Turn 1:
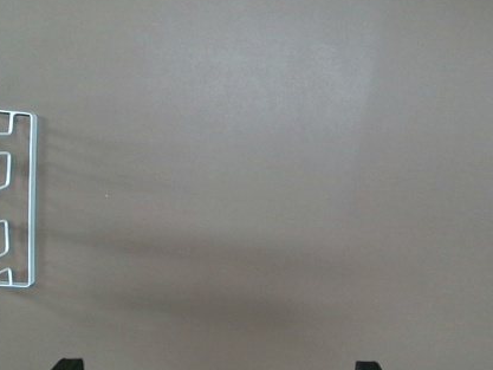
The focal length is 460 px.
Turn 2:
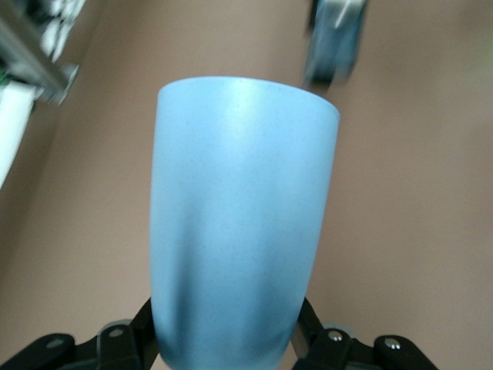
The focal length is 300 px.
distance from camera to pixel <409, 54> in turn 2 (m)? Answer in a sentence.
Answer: Pixel <409, 54> in turn 2 sits about 0.621 m away.
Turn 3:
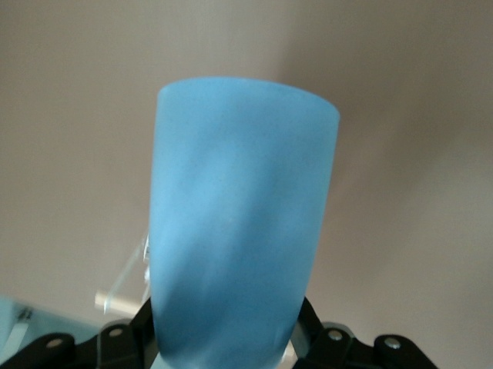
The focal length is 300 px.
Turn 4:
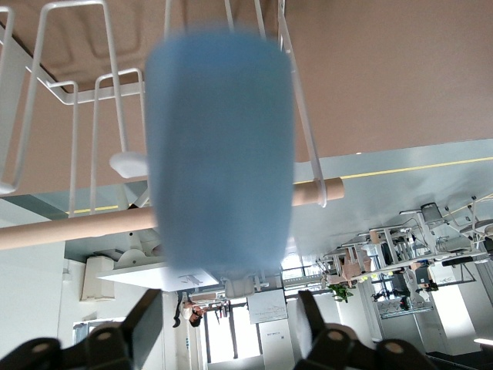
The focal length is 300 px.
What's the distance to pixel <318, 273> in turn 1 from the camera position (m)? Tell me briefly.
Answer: Close to 0.602 m.
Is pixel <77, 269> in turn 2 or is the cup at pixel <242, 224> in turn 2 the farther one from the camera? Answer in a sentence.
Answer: I'd go with pixel <77, 269> in turn 2.
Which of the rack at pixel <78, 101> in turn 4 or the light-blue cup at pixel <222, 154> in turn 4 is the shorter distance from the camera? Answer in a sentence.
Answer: It's the light-blue cup.
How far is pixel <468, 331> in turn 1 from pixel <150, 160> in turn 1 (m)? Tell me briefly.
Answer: Just about 0.482 m.
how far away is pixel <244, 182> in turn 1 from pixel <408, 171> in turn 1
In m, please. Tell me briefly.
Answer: About 0.210 m apart.
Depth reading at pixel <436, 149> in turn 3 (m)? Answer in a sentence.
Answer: It's 0.430 m away.
